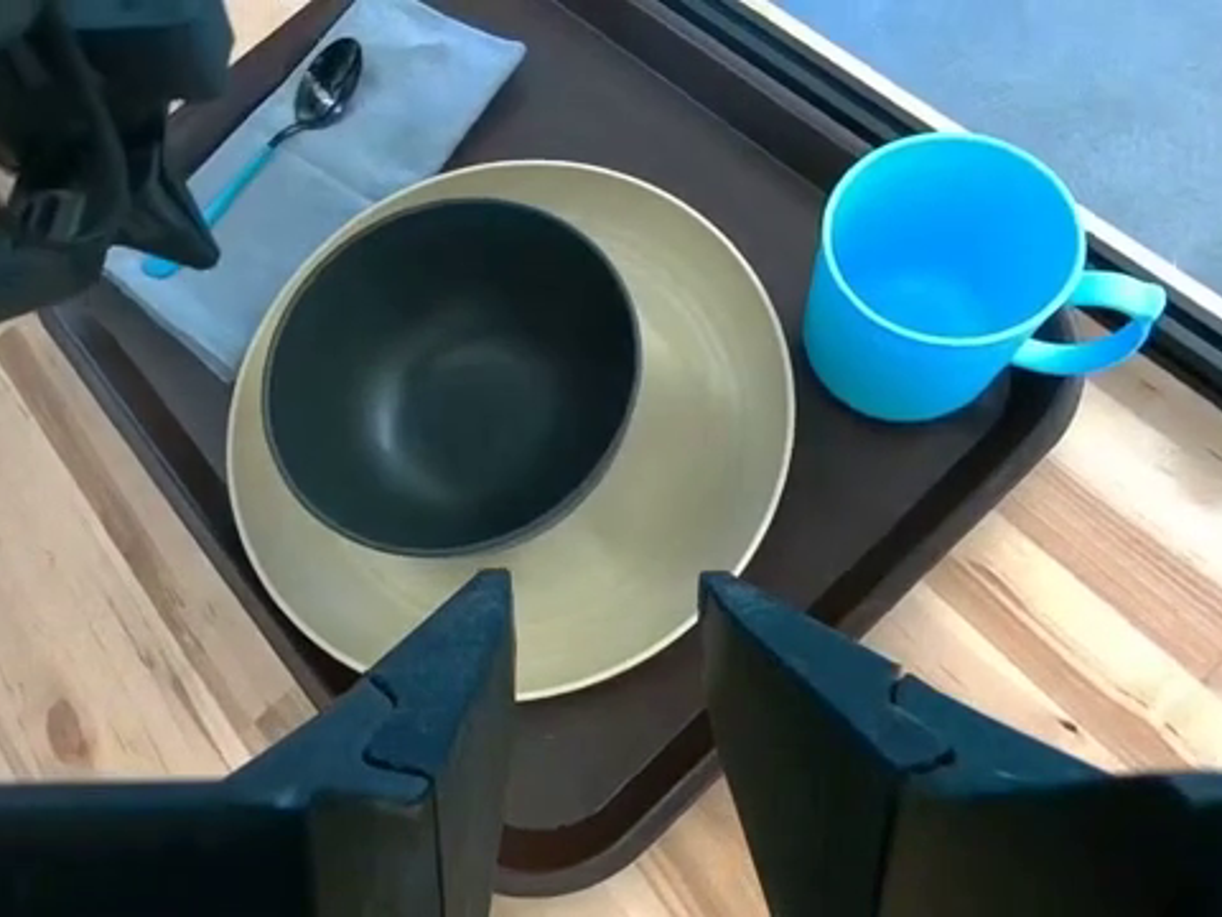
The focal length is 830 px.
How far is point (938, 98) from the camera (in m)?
1.407
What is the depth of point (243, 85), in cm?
48.0
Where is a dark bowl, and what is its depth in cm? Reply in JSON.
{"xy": [449, 383], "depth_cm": 37.6}
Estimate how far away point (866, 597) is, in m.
0.325
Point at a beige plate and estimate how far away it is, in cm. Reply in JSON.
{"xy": [729, 383], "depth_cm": 36.3}
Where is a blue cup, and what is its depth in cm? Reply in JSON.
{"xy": [945, 243], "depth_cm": 33.9}
